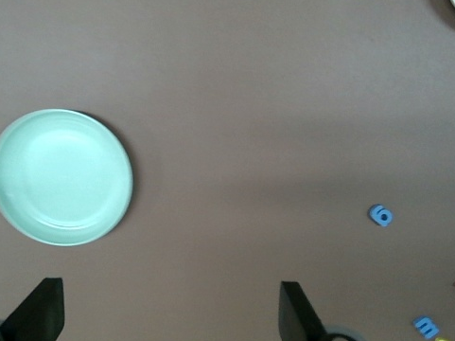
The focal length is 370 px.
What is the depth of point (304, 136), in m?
0.536
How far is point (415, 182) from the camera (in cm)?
55.1
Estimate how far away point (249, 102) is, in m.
0.526
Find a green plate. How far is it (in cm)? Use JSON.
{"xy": [59, 168], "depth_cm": 53.5}
